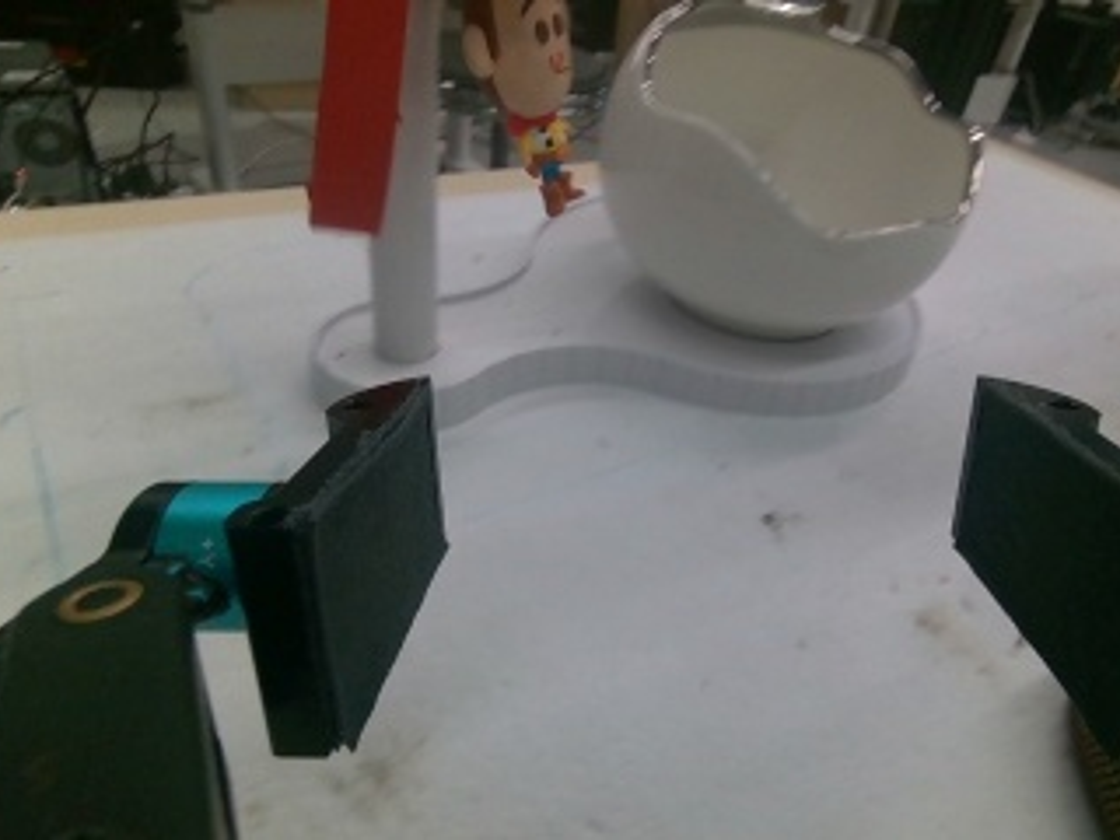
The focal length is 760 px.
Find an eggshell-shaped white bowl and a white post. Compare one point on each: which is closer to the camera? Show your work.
Eggshell-shaped white bowl: pixel (789, 166), depth ≈ 32.9 cm
White post: pixel (404, 246), depth ≈ 22.3 cm
Compare the depths: 22.3 < 32.9
Answer: white post
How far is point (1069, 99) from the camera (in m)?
3.490
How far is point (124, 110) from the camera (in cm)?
195.4
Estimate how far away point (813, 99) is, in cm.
31.4
